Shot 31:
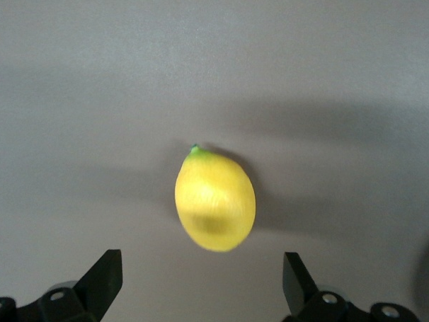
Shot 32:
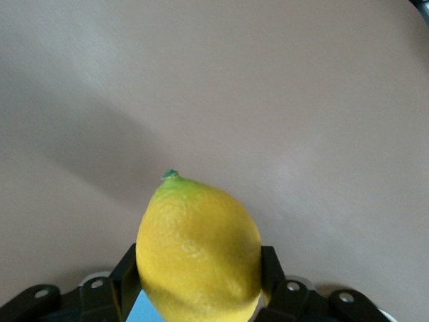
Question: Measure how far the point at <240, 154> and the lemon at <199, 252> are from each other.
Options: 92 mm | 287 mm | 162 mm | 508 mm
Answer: 162 mm

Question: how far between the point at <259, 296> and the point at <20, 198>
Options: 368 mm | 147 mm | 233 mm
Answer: 233 mm

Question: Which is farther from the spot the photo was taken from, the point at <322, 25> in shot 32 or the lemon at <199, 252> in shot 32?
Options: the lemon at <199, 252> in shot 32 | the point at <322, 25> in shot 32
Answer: the point at <322, 25> in shot 32

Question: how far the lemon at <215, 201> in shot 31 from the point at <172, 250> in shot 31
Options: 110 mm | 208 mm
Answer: 110 mm

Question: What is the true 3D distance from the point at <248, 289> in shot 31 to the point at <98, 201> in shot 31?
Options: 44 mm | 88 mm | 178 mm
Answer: 178 mm

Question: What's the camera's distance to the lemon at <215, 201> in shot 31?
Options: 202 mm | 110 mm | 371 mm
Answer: 202 mm

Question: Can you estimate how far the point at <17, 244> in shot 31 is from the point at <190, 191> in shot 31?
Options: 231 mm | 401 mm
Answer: 231 mm

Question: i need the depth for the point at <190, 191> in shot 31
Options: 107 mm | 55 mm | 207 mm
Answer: 207 mm

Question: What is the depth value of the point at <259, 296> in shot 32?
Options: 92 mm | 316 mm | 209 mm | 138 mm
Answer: 138 mm

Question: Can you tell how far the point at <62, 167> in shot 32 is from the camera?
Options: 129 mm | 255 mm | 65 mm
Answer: 255 mm

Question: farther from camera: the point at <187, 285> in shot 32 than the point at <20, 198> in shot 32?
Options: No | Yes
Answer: No

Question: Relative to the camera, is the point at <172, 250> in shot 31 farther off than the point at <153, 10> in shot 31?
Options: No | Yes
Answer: Yes

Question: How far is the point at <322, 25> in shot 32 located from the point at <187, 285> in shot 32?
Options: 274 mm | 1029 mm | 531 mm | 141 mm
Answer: 274 mm

